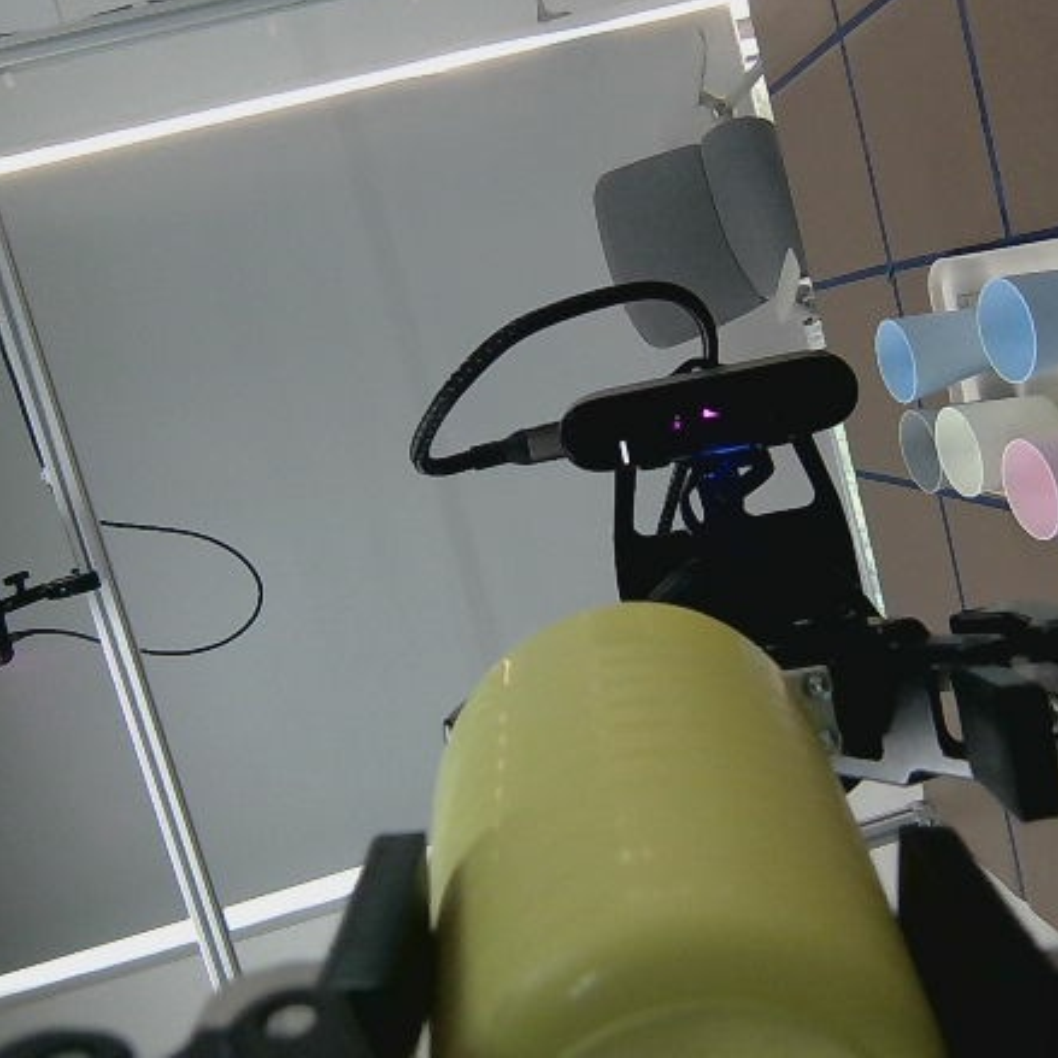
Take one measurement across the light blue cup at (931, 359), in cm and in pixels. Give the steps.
Physical span: about 6.7 cm
Edges: (917, 317), (942, 390)
Span in the image = sqrt((942 - 917)^2 + (390 - 317)^2) = 77 px
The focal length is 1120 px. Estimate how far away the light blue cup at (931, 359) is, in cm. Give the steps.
Distance = focal length * physical span / span in the image = 1120 * 6.7 / 77 = 97.5 cm
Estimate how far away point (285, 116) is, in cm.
213.5
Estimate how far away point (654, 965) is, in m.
0.108
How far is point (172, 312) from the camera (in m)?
2.175
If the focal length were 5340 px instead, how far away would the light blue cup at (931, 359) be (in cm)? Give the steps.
Distance = focal length * physical span / span in the image = 5340 * 6.7 / 77 = 464.6 cm
